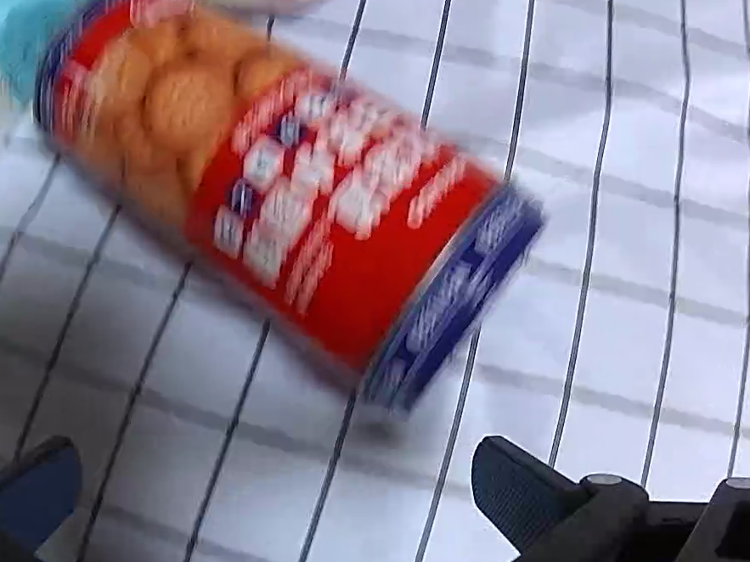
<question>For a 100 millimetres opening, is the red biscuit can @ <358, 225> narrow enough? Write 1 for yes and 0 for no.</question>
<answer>1</answer>
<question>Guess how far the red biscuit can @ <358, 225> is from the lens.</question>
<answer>Estimated at 168 millimetres.</answer>
